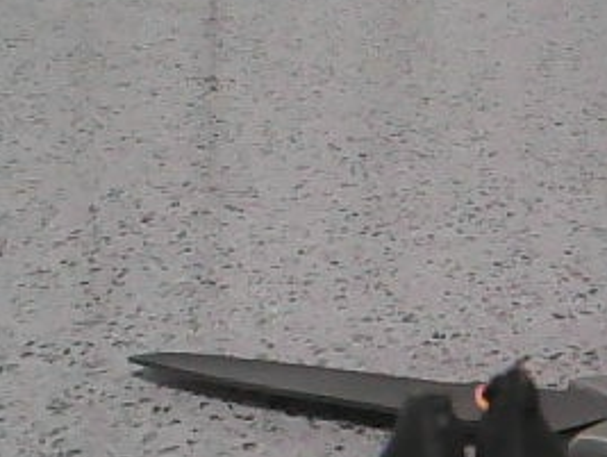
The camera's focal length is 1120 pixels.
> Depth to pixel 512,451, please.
Approximately 10 centimeters.
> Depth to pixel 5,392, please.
Approximately 26 centimeters.
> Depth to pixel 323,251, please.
Approximately 31 centimeters.
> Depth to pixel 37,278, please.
Approximately 30 centimeters.
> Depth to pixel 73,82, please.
Approximately 41 centimeters.
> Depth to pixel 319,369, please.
Approximately 25 centimeters.
